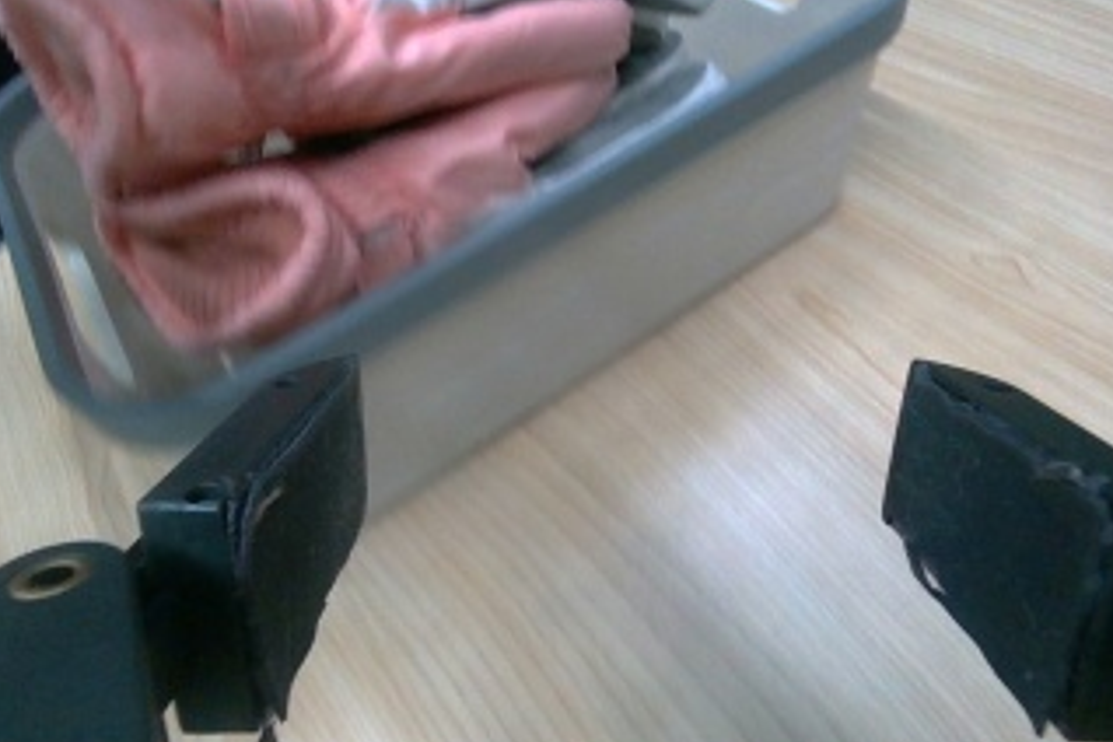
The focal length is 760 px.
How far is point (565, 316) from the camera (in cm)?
22.4
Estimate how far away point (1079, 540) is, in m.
0.07
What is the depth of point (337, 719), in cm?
20.7
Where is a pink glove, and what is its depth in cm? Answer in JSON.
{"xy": [169, 75], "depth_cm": 16.8}
